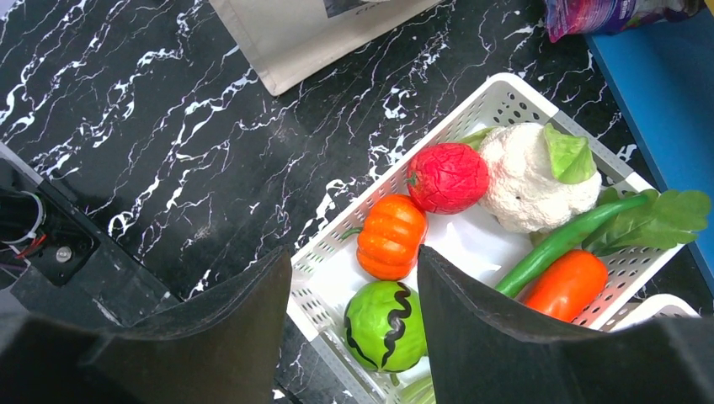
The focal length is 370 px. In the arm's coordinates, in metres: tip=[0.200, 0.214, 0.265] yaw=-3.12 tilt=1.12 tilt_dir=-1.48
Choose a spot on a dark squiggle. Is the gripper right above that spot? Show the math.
Dark squiggle: at (394, 322)
Going straight down, the gripper lands at: (382, 275)
Offset right in the image ≈ 0.010 m
Offset up in the image ≈ -0.040 m
Image right, in the arm's axes = (cos(yaw), sin(yaw)) = (cos(-3.12), sin(-3.12)) = (-1.000, -0.022)
Image up, in the arm's axes = (-sin(yaw), cos(yaw)) = (0.022, -1.000)
Move = offset right × image right + offset up × image up = 0.010 × (-1.000, -0.022) + (-0.040) × (0.022, -1.000) = (-0.011, 0.040) m
Goal = tip + move = (0.200, 0.214) + (-0.011, 0.040) = (0.189, 0.254) m
Length of the move = √((-0.011)² + 0.040²) = 0.041 m
Lined up (within 0.02 m)? 0.041 ≥ 0.02, so no
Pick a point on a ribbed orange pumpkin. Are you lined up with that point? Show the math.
Ribbed orange pumpkin: at (391, 236)
Going straight down, the gripper lands at: (382, 275)
Offset right in the image ≈ 0.010 m
Offset up in the image ≈ 0.033 m
Image right, in the arm's axes = (cos(yaw), sin(yaw)) = (cos(-3.12), sin(-3.12)) = (-1.000, -0.022)
Image up, in the arm's axes = (-sin(yaw), cos(yaw)) = (0.022, -1.000)
Move = offset right × image right + offset up × image up = 0.010 × (-1.000, -0.022) + 0.033 × (0.022, -1.000) = (-0.009, -0.033) m
Goal = tip + move = (0.200, 0.214) + (-0.009, -0.033) = (0.191, 0.181) m
Length of the move = √((-0.009)² + (-0.033)²) = 0.034 m
Lined up (within 0.02 m)? 0.034 ≥ 0.02, so no
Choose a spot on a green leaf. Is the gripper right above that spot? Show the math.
Green leaf: at (572, 157)
Going straight down, the gripper lands at: (382, 275)
Offset right in the image ≈ 0.142 m
Offset up in the image ≈ 0.076 m
Image right, in the arm's axes = (cos(yaw), sin(yaw)) = (cos(-3.12), sin(-3.12)) = (-1.000, -0.022)
Image up, in the arm's axes = (-sin(yaw), cos(yaw)) = (0.022, -1.000)
Move = offset right × image right + offset up × image up = 0.142 × (-1.000, -0.022) + 0.076 × (0.022, -1.000) = (-0.140, -0.079) m
Goal = tip + move = (0.200, 0.214) + (-0.140, -0.079) = (0.060, 0.135) m
Length of the move = √((-0.140)² + (-0.079)²) = 0.161 m
Lined up (within 0.02 m)? 0.161 ≥ 0.02, so no
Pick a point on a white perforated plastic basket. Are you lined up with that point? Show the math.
White perforated plastic basket: at (504, 88)
Going straight down, the gripper lands at: (382, 275)
Offset right in the image ≈ 0.120 m
Offset up in the image ≈ 0.169 m
Image right, in the arm's axes = (cos(yaw), sin(yaw)) = (cos(-3.12), sin(-3.12)) = (-1.000, -0.022)
Image up, in the arm's axes = (-sin(yaw), cos(yaw)) = (0.022, -1.000)
Move = offset right × image right + offset up × image up = 0.120 × (-1.000, -0.022) + 0.169 × (0.022, -1.000) = (-0.116, -0.172) m
Goal = tip + move = (0.200, 0.214) + (-0.116, -0.172) = (0.084, 0.042) m
Length of the move = √((-0.116)² + (-0.172)²) = 0.207 m
Lined up (within 0.02 m)? 0.207 ≥ 0.02, so no
